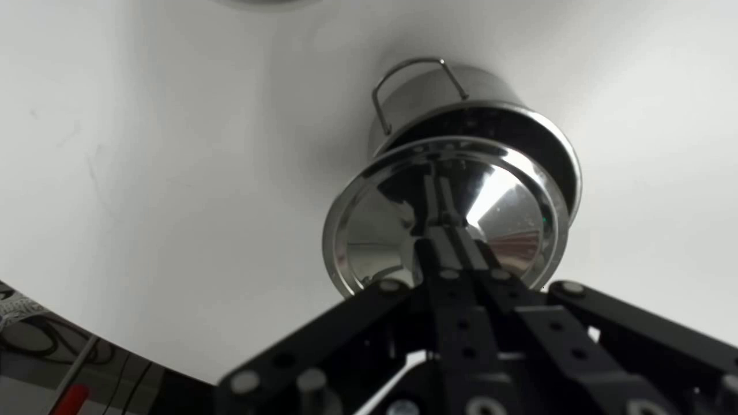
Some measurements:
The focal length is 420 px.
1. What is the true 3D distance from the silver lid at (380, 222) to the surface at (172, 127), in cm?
14.6 cm
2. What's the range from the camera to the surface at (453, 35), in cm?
22.2 cm
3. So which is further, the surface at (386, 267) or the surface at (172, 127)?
The surface at (172, 127)
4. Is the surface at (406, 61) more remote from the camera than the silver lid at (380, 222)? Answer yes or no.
Yes
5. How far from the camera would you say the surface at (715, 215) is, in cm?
27.9 cm
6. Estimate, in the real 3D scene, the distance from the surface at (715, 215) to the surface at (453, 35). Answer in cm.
21.5 cm
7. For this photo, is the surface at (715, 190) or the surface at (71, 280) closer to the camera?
The surface at (715, 190)
